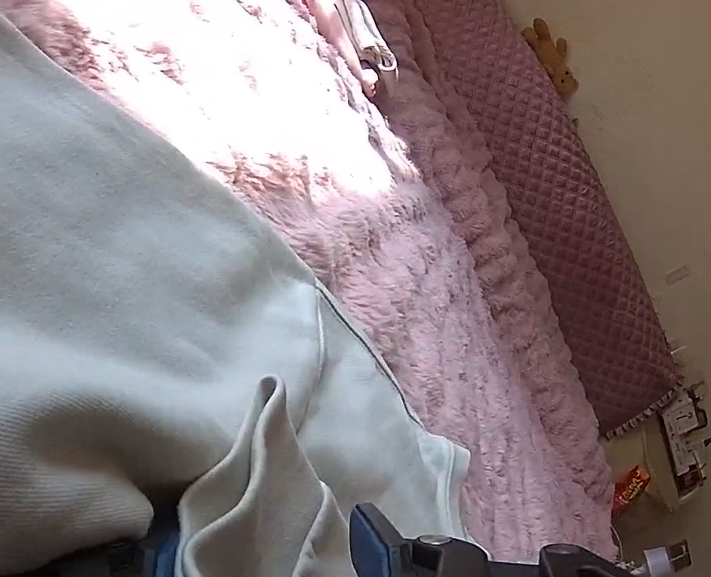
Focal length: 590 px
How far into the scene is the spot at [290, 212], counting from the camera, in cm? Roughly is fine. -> 36 centimeters
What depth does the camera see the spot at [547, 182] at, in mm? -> 1908 millimeters
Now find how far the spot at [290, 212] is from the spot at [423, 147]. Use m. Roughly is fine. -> 1.18 meters
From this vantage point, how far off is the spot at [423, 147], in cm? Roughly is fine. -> 148 centimeters
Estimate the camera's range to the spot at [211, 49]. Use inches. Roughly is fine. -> 15 inches
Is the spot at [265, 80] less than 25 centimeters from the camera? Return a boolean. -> False
